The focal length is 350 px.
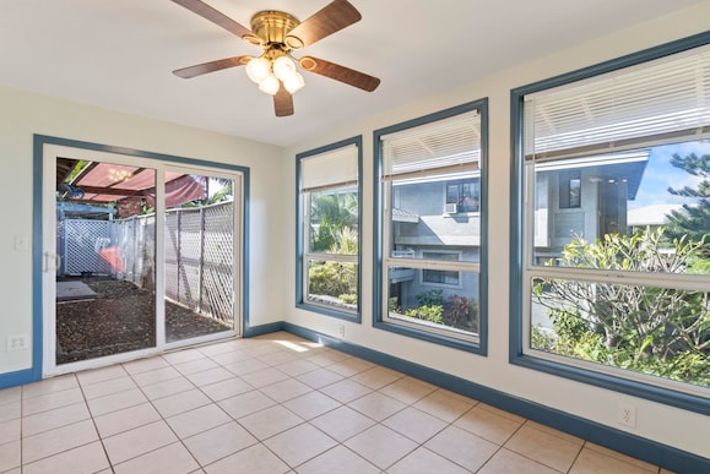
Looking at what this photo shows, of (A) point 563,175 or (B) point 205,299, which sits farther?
(B) point 205,299

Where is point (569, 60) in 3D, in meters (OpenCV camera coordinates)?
(1.41, -1.16, 2.29)

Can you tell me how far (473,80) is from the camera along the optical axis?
273 centimetres

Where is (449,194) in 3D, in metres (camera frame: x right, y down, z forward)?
(0.82, -0.37, 3.02)

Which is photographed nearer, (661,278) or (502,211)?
(661,278)

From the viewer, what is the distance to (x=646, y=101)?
2.06m

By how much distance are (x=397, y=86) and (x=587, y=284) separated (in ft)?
6.64

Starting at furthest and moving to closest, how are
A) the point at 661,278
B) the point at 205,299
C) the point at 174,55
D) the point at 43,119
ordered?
1. the point at 205,299
2. the point at 43,119
3. the point at 174,55
4. the point at 661,278

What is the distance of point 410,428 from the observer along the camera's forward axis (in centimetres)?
230

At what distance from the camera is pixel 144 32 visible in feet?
6.84

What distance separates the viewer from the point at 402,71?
2.59m

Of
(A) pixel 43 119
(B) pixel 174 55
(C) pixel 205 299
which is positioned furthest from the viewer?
(C) pixel 205 299

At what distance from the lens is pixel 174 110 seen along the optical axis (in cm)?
336

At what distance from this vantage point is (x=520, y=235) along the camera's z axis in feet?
8.31

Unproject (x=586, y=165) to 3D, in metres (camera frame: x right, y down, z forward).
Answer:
(1.53, -0.47, 2.31)

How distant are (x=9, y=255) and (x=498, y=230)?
12.9 feet

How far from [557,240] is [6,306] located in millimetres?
4307

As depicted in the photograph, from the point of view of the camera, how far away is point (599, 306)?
228 cm

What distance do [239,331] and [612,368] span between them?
3.74 m

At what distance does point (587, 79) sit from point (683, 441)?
7.11ft

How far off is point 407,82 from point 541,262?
1.71m

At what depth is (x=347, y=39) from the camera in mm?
2174

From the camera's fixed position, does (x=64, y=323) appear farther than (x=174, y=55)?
Yes
